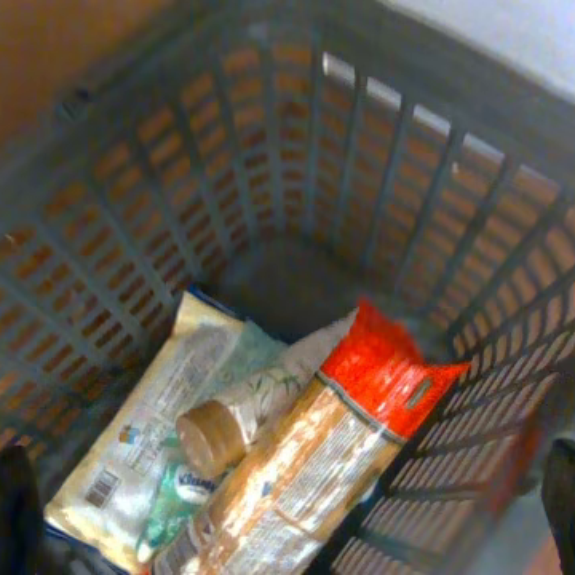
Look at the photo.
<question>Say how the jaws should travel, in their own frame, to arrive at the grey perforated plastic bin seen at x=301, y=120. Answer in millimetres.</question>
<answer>4 mm right, 19 mm up, 301 mm forward.</answer>
